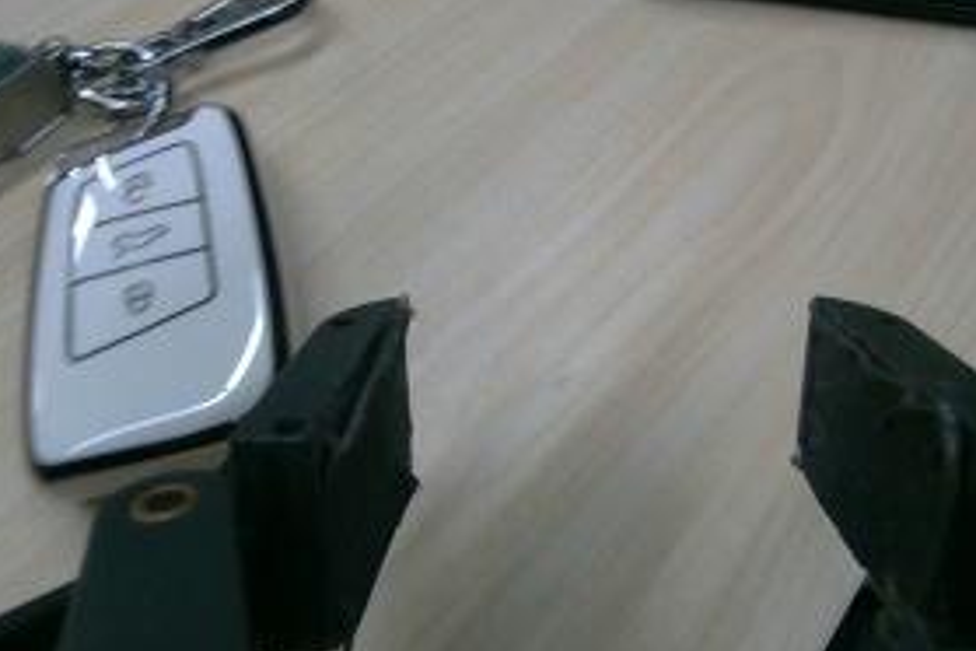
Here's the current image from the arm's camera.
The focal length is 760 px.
Question: Can you tell me if the white key fob is too wide for a gripper that opens to 50 mm?
Answer: no

Question: Camera stays still; the white key fob moves. Right or left to be horizontally centred?
Answer: right

